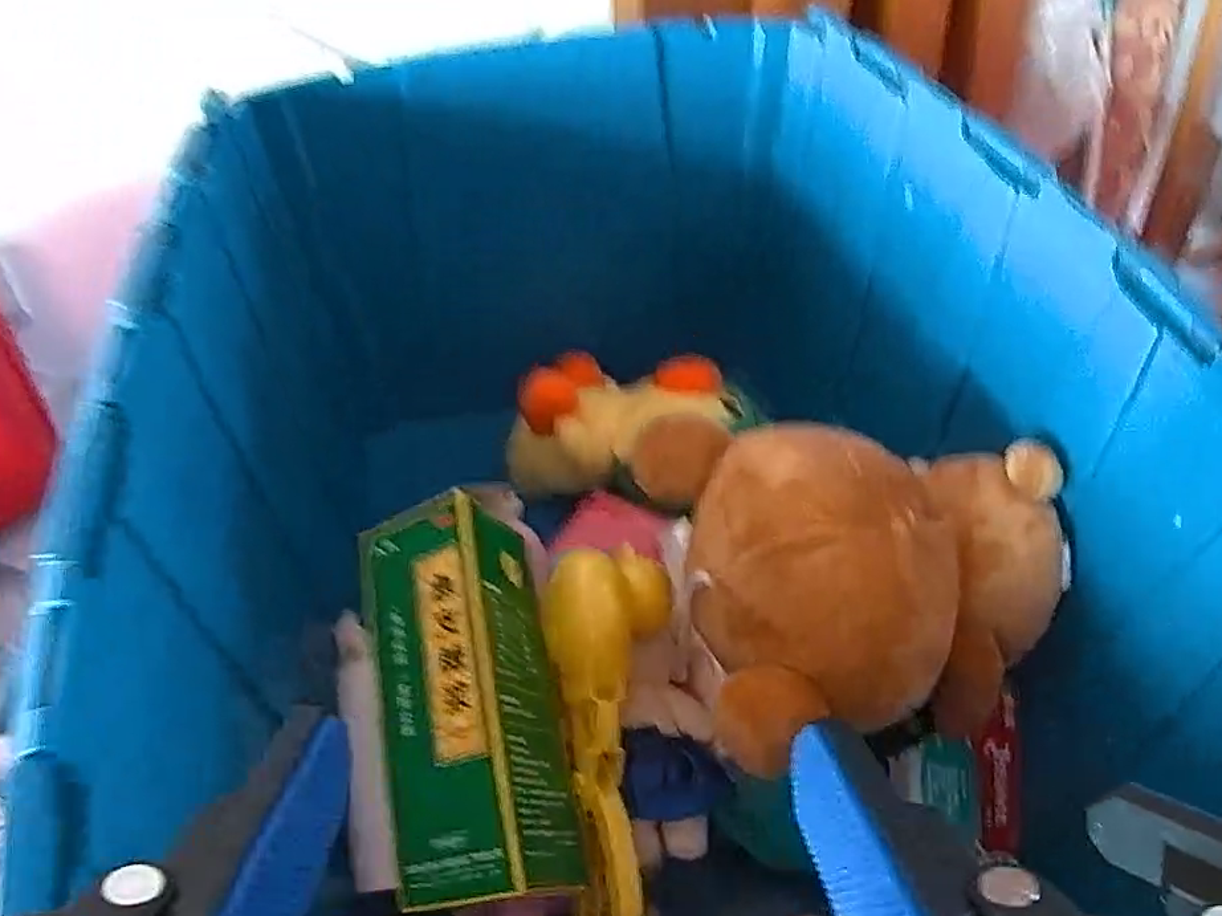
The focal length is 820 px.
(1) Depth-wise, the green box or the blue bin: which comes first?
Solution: The green box is closest.
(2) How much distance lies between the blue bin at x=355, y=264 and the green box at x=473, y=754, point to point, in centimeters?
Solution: I get 35 centimeters.
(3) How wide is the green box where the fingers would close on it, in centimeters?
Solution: I'd say 6 centimeters.
